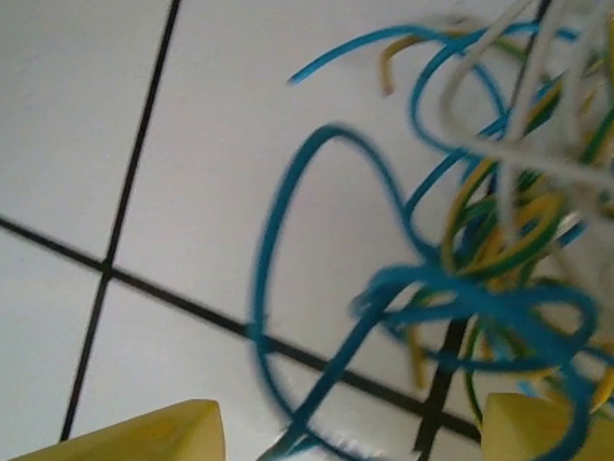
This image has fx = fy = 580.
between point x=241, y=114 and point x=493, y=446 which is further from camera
Point x=241, y=114.
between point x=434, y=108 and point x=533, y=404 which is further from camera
Point x=434, y=108.
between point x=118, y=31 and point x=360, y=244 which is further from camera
Point x=118, y=31.
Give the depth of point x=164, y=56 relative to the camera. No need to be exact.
About 16 cm.
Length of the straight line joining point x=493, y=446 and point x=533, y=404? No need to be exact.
About 1 cm.
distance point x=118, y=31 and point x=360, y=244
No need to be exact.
About 10 cm.
